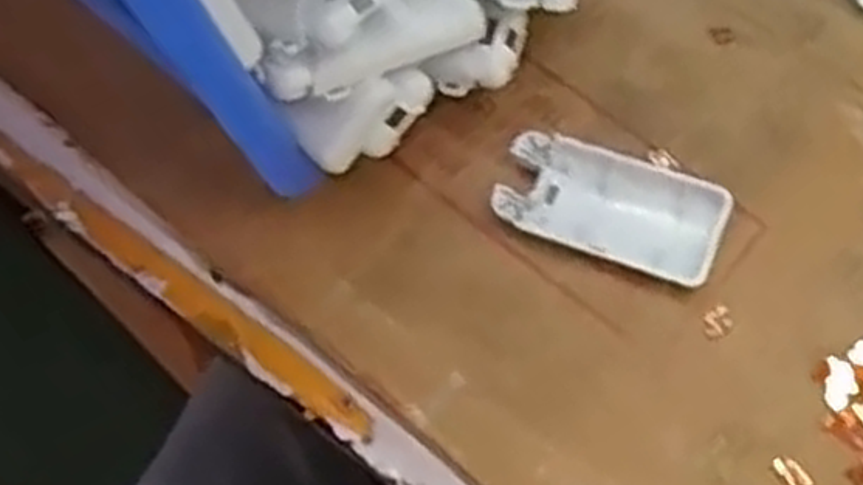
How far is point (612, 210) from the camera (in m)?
0.495
